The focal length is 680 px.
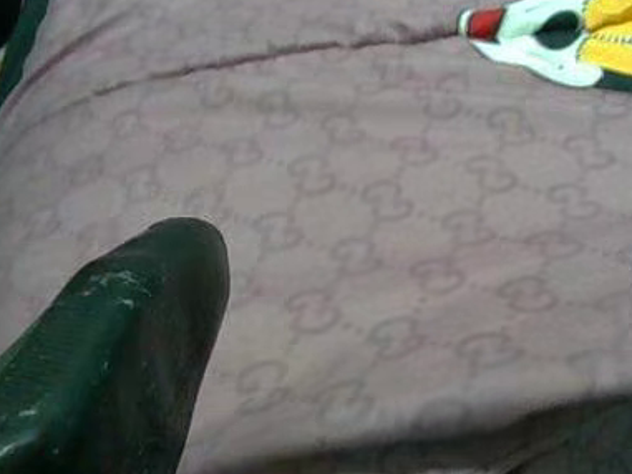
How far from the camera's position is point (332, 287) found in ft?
0.579

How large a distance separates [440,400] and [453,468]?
0.058ft

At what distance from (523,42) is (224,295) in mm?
200

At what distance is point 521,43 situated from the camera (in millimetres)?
261

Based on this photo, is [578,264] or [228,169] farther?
[228,169]

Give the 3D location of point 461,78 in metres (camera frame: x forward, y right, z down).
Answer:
(0.245, 0.054, -0.059)

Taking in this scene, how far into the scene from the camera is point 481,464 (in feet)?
0.482

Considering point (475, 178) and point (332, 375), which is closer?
point (332, 375)

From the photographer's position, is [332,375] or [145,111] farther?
[145,111]

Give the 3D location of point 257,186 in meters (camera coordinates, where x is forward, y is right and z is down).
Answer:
(0.210, -0.017, -0.016)

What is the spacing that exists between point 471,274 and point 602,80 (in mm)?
118

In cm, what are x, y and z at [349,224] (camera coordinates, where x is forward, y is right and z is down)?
(19.4, 1.0, -0.4)

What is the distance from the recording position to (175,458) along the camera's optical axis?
3.45 inches

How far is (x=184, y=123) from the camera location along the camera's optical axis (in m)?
0.239

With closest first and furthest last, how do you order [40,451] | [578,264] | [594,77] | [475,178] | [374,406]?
1. [40,451]
2. [374,406]
3. [578,264]
4. [475,178]
5. [594,77]

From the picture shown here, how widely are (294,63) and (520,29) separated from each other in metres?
0.093

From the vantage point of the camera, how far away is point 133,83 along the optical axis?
267 millimetres

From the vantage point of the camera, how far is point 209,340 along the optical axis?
0.333 ft

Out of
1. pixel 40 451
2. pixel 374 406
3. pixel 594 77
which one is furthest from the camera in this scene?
pixel 594 77

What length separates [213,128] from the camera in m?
0.234

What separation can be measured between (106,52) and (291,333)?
176 mm

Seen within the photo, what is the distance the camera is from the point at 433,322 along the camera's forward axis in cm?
15.6

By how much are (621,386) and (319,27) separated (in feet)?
0.631
